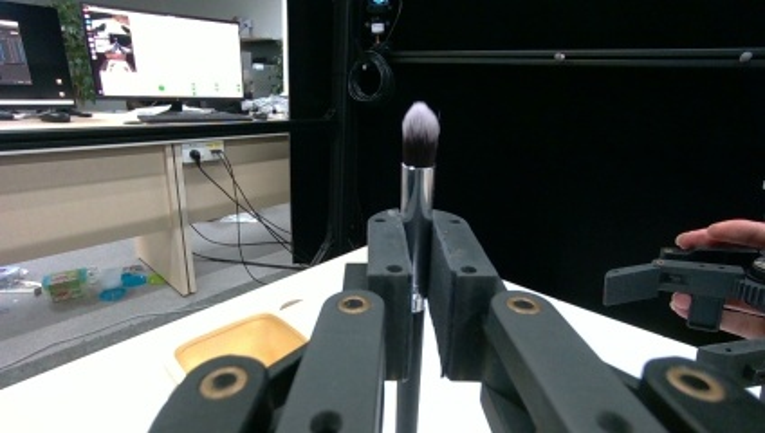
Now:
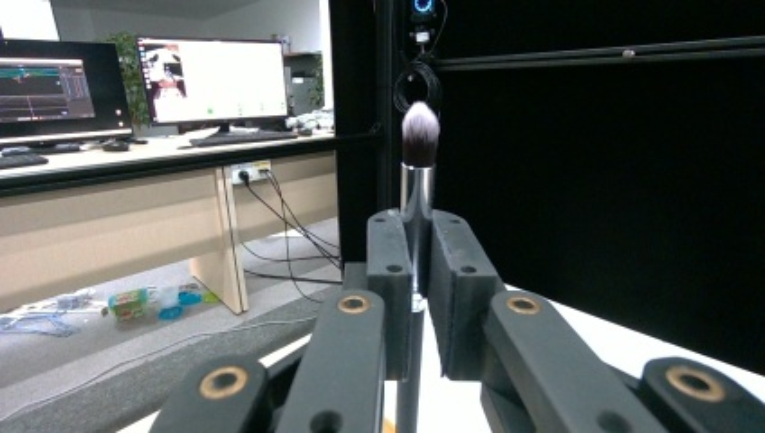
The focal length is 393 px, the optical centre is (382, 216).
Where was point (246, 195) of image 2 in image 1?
[197, 176]
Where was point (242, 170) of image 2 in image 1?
[193, 149]
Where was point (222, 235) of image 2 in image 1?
[171, 215]
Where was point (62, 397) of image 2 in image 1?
out of view
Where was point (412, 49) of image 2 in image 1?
[367, 39]
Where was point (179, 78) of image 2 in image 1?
[128, 51]
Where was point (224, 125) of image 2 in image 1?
[176, 103]
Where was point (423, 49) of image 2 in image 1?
[377, 40]
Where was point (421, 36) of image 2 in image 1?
[376, 27]
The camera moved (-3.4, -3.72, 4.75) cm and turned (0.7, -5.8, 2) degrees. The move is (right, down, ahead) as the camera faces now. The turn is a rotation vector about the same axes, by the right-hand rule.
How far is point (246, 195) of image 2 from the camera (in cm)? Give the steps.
Same point in image 1: (197, 176)
Lens distortion: small
With the camera's turn undone = (197, 176) rotated by (-0.7, 5.8, -2) degrees = (243, 188)
Shift in y = 188 - 195 = -7 px, too small to triangulate
Depth by eye ≈ 160.1 cm
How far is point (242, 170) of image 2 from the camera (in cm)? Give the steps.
Same point in image 1: (193, 149)
Lens distortion: small
With the camera's turn undone = (193, 149) rotated by (-0.7, 5.8, -2) degrees = (238, 162)
Shift in y = 162 - 170 = -8 px, too small to triangulate
Depth by eye ≈ 154.9 cm
